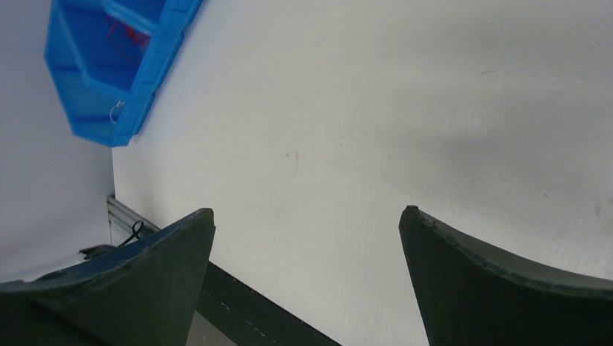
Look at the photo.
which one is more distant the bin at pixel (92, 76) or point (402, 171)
The bin at pixel (92, 76)
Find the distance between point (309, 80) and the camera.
386 millimeters
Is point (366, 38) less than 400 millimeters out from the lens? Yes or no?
Yes
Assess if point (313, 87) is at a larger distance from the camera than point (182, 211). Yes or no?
No
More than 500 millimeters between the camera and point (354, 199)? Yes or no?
No
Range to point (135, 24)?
462 millimeters
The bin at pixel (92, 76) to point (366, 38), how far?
465 millimeters
